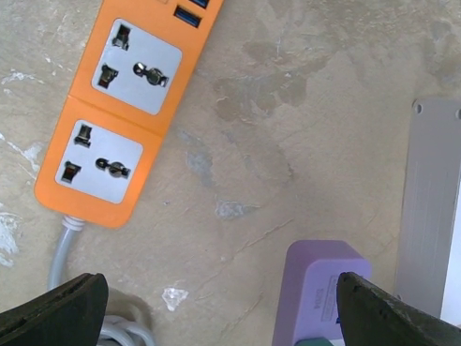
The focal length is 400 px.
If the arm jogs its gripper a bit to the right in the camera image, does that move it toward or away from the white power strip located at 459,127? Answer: Toward.
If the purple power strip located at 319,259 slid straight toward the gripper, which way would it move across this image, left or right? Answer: Left.
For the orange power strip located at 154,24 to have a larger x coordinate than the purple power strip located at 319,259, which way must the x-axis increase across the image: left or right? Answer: Left.
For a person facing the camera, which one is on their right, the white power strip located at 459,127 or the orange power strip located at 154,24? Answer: The orange power strip.
